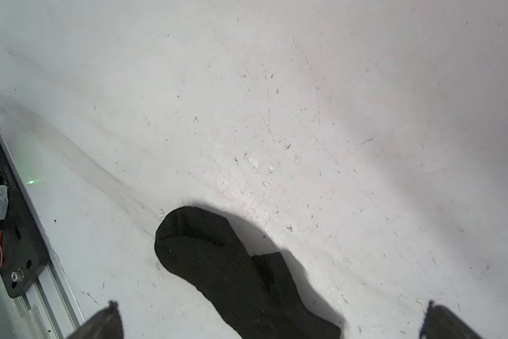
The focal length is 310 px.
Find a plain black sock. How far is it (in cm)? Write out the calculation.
Pixel: (249, 286)
Endpoints: (229, 324), (287, 267)
Apparent size = √((287 - 229)² + (324 - 267)²) = 81 px
Physical size ≈ 5.4 cm
Distance = focal length · physical size / apparent size = 310 · 5.4 / 81 = 20.7 cm
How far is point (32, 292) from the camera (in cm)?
33.1
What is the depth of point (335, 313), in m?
0.193
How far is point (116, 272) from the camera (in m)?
0.275
